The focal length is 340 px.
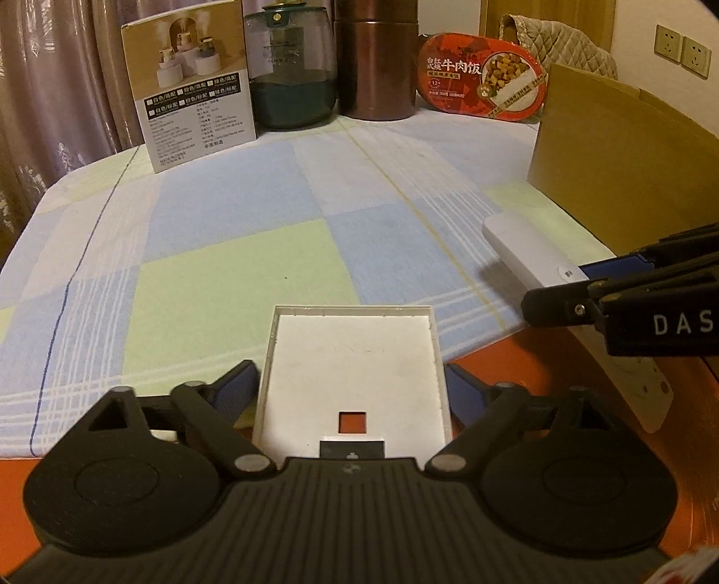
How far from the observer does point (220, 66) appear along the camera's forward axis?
0.276 metres

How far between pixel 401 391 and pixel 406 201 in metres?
0.162

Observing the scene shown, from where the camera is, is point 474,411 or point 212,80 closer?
point 474,411

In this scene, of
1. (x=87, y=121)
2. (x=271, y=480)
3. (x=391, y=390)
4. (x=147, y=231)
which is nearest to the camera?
(x=271, y=480)

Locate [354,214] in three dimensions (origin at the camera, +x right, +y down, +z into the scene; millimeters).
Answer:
(1, -53, 246)

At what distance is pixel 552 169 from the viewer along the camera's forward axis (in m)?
0.254

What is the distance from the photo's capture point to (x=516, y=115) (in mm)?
415

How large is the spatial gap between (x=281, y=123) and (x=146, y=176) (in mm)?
171

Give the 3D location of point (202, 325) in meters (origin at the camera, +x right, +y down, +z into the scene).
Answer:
(-0.085, 0.022, 0.176)

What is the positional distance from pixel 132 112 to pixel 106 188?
0.876 metres

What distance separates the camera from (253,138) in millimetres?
353

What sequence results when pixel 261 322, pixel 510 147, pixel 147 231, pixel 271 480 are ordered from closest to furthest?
pixel 271 480, pixel 261 322, pixel 147 231, pixel 510 147

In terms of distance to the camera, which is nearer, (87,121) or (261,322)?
(261,322)

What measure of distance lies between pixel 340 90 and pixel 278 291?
1.070ft

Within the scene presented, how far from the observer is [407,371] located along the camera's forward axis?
15.6 cm

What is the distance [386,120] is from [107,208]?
34.7 cm

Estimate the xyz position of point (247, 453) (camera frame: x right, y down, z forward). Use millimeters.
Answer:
(-23, 36, 63)

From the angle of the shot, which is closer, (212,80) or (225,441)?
(225,441)

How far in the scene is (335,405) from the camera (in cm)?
14.4

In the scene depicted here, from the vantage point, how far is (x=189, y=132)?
306mm

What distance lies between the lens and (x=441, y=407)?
0.465 ft

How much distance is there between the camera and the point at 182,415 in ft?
0.256

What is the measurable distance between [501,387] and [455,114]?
0.445m
